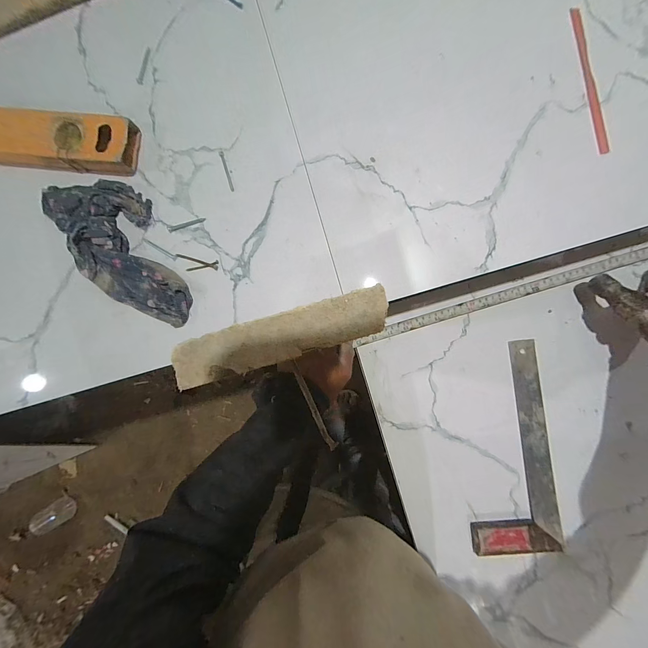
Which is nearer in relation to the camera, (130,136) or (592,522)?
(130,136)

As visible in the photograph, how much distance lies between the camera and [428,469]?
1.473ft

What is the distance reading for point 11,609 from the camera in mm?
1210

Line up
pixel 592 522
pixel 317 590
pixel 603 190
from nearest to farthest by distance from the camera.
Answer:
pixel 317 590
pixel 603 190
pixel 592 522

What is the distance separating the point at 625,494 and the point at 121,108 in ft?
2.905

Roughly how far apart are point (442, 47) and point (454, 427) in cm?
51.0

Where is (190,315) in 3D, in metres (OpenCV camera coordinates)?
(-0.167, -0.011, 0.370)

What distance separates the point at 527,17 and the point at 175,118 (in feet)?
1.495

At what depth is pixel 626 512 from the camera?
432 mm

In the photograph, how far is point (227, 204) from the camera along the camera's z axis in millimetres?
374

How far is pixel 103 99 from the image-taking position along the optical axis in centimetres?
38.8

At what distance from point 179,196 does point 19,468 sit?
57.33 inches

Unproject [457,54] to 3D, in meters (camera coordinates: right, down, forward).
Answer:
(0.165, -0.334, 0.367)

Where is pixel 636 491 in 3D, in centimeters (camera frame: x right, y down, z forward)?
(45.7, 24.5, 43.3)

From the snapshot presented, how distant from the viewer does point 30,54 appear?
39.6 cm

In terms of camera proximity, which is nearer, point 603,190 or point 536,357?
point 603,190

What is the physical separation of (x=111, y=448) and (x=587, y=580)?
1.525 metres

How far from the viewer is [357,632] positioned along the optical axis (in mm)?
202

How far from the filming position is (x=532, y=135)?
0.358 metres

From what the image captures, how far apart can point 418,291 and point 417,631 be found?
30.9 cm

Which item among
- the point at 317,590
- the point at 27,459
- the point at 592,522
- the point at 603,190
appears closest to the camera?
the point at 317,590

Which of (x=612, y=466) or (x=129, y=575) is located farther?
(x=612, y=466)

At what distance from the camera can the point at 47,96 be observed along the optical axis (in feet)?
1.301
